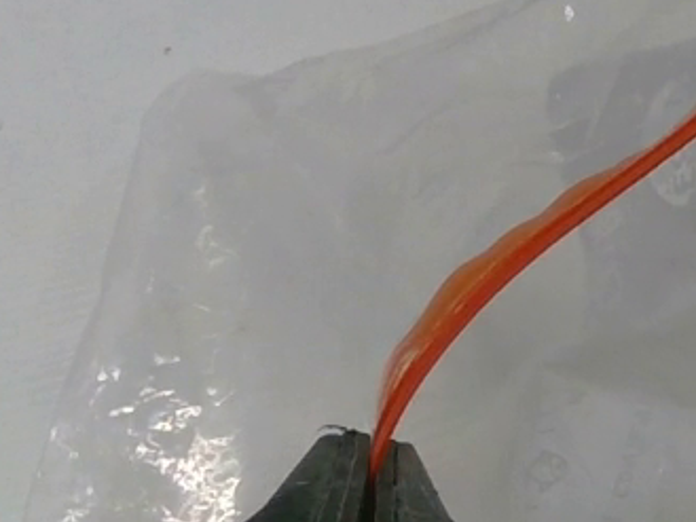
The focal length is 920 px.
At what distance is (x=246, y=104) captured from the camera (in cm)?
38.7

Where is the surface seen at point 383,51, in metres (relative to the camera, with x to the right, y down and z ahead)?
(0.016, -0.086, 0.394)

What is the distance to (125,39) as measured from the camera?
40.3 cm

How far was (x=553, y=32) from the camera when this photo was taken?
1.292 ft

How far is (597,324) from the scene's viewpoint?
13.78 inches

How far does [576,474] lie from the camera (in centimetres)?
33.4

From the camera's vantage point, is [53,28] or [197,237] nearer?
[197,237]

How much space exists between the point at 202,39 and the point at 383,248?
4.89 inches

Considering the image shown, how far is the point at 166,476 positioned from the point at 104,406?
36mm

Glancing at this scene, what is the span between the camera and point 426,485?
0.119 metres

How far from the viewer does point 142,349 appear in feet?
1.162

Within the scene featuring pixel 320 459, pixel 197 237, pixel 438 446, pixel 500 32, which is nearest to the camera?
pixel 320 459

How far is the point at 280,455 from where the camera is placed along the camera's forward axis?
0.334 meters

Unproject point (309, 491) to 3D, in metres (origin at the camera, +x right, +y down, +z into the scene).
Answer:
(-0.005, 0.029, 0.115)

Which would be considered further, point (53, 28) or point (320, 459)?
point (53, 28)

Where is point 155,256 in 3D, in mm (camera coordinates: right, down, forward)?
(-75, -1, 366)

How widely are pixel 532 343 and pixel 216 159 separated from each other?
14.5 centimetres

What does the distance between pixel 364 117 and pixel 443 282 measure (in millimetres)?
77

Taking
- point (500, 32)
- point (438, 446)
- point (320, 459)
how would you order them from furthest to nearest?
1. point (500, 32)
2. point (438, 446)
3. point (320, 459)

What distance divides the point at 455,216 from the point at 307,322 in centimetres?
7.1

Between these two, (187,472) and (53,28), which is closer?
(187,472)

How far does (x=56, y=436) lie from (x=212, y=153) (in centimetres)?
12.7

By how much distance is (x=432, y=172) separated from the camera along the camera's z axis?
1.208 ft
